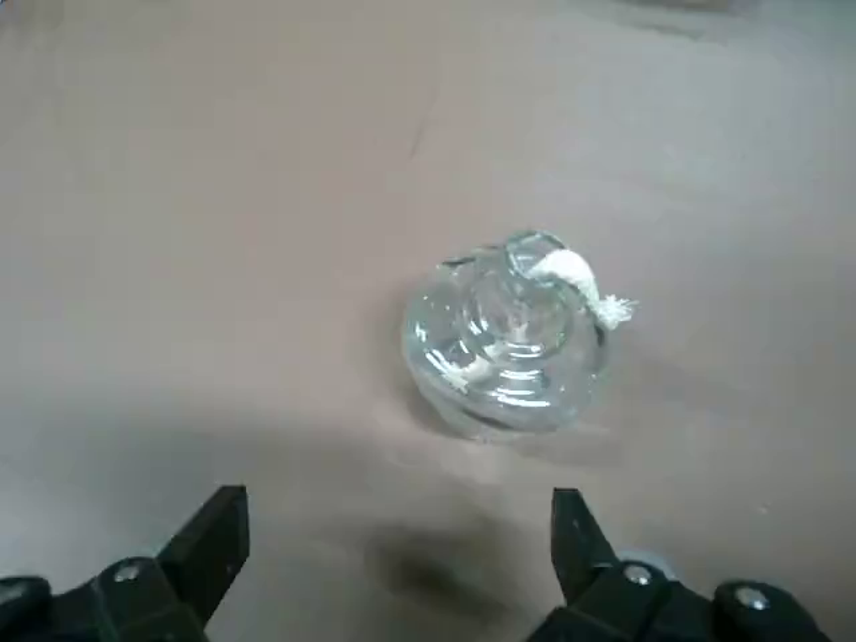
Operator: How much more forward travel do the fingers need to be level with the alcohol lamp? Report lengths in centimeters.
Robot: Approx. 5.6 cm.
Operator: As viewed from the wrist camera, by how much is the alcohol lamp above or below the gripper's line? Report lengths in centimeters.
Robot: That's 3.9 cm up, gripper frame.
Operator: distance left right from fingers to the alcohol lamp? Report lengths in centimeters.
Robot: 3.9 cm right or so.
